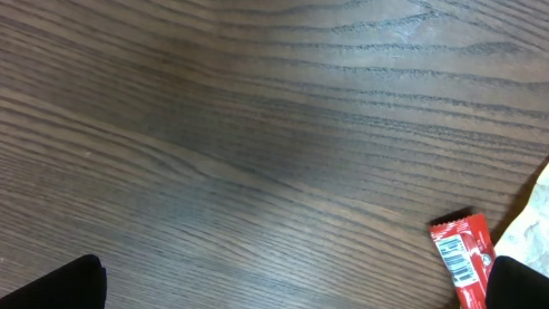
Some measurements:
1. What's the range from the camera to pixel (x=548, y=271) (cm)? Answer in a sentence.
The camera is separated from pixel (x=548, y=271) by 21.3 cm.
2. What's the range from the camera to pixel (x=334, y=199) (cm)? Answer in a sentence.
The camera is separated from pixel (x=334, y=199) by 22.9 cm.
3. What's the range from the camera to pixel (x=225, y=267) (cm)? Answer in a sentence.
The camera is separated from pixel (x=225, y=267) by 24.8 cm.
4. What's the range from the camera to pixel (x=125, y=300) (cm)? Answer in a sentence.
The camera is separated from pixel (x=125, y=300) by 26.1 cm.
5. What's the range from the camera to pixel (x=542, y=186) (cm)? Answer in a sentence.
The camera is separated from pixel (x=542, y=186) by 21.5 cm.
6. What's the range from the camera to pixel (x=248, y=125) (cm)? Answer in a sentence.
The camera is separated from pixel (x=248, y=125) by 21.8 cm.
